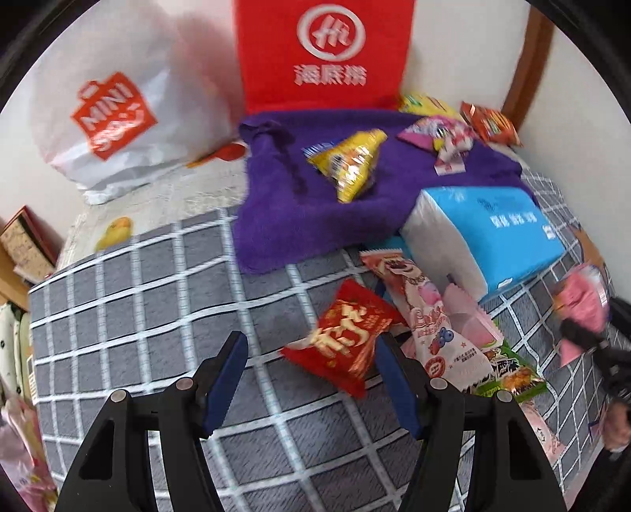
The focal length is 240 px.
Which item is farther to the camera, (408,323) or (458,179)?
(458,179)

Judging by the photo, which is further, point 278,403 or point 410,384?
point 278,403

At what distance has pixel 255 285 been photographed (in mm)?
169

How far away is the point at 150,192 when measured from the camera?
235mm

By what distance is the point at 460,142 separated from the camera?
8.57 inches

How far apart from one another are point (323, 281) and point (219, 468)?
147 mm

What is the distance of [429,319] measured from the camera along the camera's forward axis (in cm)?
12.7

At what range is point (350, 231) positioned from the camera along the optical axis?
17.3 centimetres

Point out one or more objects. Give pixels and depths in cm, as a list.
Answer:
- red foil packet [345, 339]: 13.3 cm
- grey cover [138, 307]: 15.3 cm
- yellow packet [349, 166]: 17.2 cm
- fuzzy purple towel [292, 213]: 16.1 cm

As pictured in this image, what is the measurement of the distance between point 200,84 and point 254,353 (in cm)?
28.7

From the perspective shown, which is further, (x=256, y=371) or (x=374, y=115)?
(x=374, y=115)

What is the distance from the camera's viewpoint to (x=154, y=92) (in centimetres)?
15.6

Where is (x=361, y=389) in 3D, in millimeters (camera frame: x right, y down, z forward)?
(28, 64, 120)

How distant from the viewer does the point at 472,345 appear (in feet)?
0.34

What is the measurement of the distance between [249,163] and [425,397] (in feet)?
0.67

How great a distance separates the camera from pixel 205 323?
0.15 m

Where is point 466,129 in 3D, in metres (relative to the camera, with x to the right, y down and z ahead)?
(0.192, -0.176, 0.213)

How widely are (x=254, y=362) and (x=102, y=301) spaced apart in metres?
0.15
